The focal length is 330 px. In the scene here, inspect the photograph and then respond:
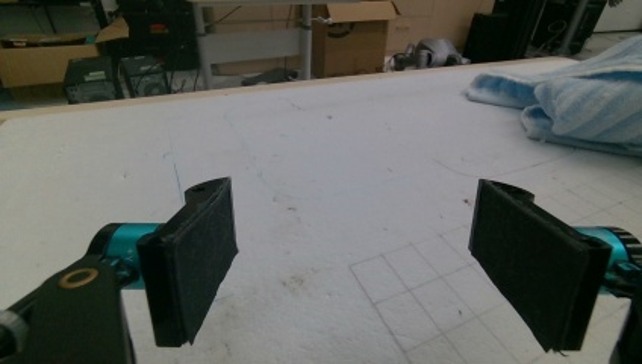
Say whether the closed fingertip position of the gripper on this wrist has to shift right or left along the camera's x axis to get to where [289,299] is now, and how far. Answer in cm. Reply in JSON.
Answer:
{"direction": "left", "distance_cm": 2.4}

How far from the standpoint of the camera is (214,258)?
8.4cm

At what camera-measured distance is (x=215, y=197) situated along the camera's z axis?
87mm

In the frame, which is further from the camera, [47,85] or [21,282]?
[47,85]

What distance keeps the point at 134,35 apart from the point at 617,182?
248.0cm

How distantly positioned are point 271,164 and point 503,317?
0.17 m

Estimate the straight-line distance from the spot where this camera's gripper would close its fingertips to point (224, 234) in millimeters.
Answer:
43

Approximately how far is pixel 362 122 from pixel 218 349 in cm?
23.8

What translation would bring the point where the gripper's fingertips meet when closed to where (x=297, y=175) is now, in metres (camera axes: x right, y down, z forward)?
(-0.027, -0.011, 0.123)

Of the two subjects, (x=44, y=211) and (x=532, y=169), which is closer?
(x=44, y=211)

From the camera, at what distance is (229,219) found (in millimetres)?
96

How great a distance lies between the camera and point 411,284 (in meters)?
0.16

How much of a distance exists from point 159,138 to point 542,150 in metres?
0.33

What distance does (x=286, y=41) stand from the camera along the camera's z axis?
182.4 centimetres

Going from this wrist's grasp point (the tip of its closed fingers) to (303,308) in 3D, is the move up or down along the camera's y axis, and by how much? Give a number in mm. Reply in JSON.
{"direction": "down", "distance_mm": 50}

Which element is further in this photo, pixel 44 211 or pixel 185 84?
pixel 185 84

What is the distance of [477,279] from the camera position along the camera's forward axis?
0.536ft

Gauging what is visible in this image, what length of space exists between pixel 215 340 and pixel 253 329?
0.01 m

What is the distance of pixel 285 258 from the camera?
170mm

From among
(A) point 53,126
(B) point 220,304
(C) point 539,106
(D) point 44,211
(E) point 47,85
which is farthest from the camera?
(E) point 47,85

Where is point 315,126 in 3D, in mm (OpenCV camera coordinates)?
(-4, -50, 304)

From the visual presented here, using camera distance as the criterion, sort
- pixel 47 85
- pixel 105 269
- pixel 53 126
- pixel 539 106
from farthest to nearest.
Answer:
pixel 47 85 → pixel 539 106 → pixel 53 126 → pixel 105 269

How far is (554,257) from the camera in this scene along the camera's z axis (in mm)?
65

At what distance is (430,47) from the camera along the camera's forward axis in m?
2.37

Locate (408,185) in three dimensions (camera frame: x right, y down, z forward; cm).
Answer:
(6.2, 0.4, 23.0)

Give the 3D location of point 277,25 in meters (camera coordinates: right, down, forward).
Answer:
(-0.278, -1.030, 2.166)

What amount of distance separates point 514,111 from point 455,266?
0.26 meters
